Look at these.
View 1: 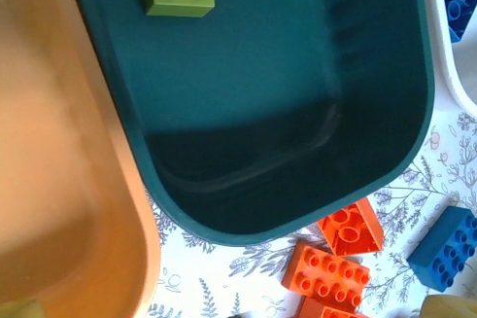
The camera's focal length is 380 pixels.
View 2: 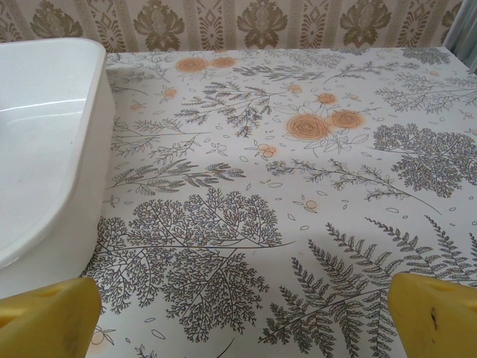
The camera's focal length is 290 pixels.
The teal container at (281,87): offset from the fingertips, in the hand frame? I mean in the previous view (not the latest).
32 millimeters right; 18 millimeters up; 165 millimeters forward
